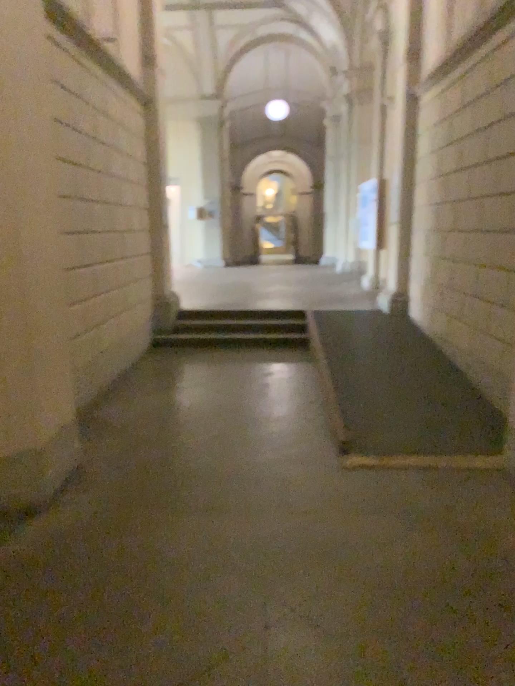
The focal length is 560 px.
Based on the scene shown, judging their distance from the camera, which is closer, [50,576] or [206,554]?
[50,576]

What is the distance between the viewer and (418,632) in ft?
6.92

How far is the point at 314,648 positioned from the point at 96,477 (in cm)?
189

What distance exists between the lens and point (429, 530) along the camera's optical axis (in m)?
2.82

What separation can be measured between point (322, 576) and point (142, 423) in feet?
7.64

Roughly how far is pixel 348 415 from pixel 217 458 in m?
1.19

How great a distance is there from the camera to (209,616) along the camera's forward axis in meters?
2.21

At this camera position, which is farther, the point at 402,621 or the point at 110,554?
the point at 110,554

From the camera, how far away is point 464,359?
16.1 ft

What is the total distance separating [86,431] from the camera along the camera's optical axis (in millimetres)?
4254

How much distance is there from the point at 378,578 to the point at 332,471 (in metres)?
1.11

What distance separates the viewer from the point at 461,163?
489cm

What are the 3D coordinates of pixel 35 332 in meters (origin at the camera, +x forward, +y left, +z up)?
(3.08, 1.22, 0.02)

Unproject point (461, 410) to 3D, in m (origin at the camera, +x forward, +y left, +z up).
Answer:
(4.40, -1.61, -0.59)

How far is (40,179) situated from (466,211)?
11.1 ft

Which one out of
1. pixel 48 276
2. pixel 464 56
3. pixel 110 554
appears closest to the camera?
pixel 110 554

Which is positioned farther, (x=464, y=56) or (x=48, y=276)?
(x=464, y=56)

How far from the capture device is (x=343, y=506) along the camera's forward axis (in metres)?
3.09

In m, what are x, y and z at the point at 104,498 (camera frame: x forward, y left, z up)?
(3.19, 0.86, -0.93)

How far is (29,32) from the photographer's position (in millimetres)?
2973

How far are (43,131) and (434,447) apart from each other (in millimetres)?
3219

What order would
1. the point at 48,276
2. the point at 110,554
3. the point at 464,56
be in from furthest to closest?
the point at 464,56, the point at 48,276, the point at 110,554

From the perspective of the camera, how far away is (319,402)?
4859mm
